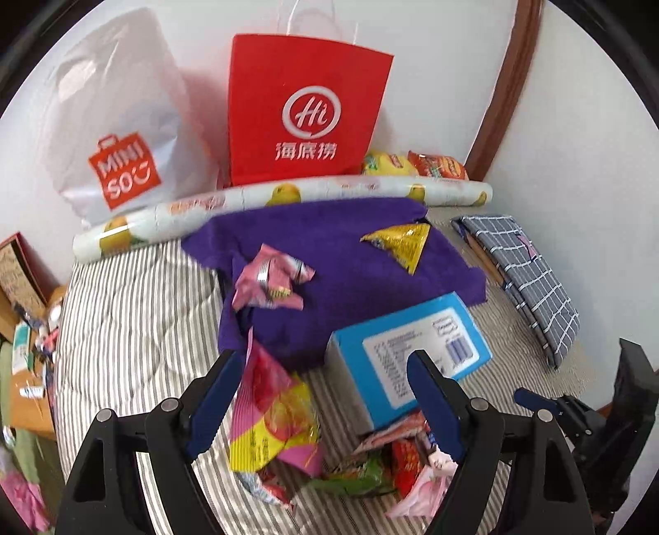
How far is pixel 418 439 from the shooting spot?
0.18 meters

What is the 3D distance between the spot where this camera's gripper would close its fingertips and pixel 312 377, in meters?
0.12

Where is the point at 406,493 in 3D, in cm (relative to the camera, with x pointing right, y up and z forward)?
(6.4, -16.3, 14.1)

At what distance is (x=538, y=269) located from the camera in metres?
0.41

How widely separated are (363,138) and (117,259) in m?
0.42

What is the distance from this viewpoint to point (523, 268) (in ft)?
1.29

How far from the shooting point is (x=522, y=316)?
1.127ft

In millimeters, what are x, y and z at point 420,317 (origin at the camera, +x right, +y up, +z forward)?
(93, -30, 231)

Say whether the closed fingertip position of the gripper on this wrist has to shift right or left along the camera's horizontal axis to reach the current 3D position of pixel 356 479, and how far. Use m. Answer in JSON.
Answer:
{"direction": "right", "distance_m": 0.023}

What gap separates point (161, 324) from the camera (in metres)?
0.24

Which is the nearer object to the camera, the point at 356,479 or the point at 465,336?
the point at 356,479

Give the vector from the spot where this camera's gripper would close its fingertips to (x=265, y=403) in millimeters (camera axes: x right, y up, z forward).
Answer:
(-40, -45, 25)

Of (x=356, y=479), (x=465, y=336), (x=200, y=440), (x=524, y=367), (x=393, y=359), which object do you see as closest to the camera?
(x=200, y=440)

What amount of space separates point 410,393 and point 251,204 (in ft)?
0.96

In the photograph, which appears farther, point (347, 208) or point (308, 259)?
point (347, 208)

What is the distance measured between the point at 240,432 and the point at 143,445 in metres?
0.10

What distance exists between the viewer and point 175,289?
269mm

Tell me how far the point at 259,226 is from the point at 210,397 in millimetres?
285

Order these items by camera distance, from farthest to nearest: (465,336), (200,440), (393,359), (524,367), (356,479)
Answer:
(524,367) > (465,336) > (393,359) > (356,479) > (200,440)

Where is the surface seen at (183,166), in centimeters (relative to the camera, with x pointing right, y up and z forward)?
(-18.7, 15.8, 27.0)

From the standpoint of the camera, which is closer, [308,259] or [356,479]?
[356,479]

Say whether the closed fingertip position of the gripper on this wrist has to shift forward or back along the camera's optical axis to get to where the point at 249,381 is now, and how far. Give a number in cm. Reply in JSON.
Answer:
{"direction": "forward", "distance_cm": 3.5}

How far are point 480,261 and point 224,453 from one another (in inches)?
19.13

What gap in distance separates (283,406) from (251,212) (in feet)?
0.84

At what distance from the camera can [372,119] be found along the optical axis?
0.33 metres

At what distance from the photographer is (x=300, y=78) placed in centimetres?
24.7

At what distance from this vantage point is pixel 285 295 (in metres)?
0.23
